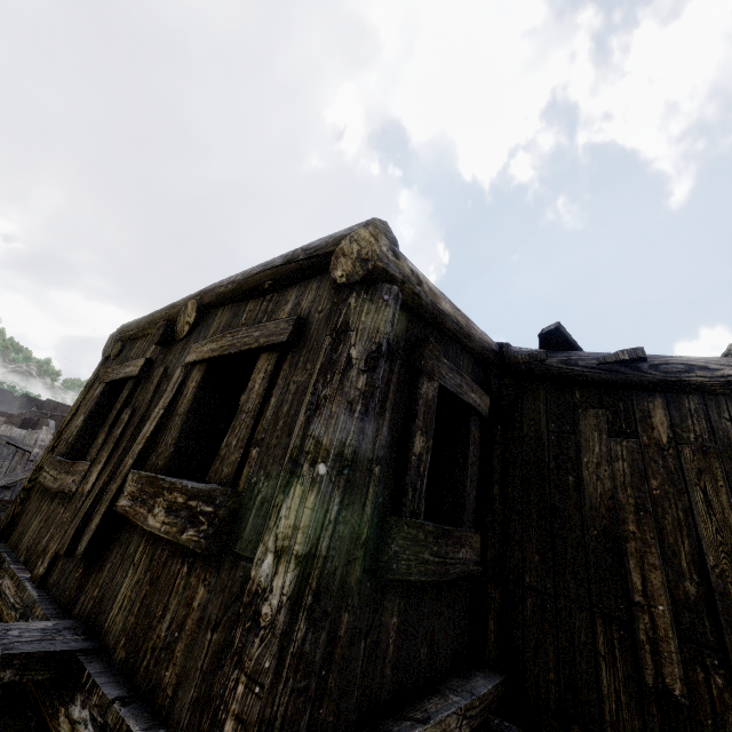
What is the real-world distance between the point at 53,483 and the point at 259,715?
3665 millimetres

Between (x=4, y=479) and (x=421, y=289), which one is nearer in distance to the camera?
(x=421, y=289)

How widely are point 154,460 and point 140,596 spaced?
0.92m

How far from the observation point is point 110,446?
337 cm

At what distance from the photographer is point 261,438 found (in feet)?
6.91

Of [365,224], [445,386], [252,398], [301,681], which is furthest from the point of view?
[445,386]

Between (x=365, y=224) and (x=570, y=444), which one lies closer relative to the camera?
(x=365, y=224)

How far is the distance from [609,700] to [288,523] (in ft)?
8.43

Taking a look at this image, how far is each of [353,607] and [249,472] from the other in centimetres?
86

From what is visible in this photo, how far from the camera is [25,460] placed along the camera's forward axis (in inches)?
525

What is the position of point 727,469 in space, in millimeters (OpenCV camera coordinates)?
(2589, 740, 2617)

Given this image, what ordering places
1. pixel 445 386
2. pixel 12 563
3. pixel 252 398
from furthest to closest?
1. pixel 12 563
2. pixel 445 386
3. pixel 252 398

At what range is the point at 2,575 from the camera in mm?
3289

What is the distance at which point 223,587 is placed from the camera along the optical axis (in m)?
1.73

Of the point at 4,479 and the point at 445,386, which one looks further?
the point at 4,479

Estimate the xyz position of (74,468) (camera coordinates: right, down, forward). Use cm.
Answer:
(-284, 100, 358)

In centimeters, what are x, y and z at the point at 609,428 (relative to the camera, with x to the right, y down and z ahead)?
(213, 55, 321)

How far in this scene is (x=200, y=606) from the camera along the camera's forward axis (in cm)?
176

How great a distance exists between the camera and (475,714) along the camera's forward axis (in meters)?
2.20

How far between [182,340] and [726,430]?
4693mm

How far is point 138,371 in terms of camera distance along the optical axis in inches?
150

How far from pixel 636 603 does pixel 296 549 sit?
2507mm

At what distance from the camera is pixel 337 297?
7.86 feet
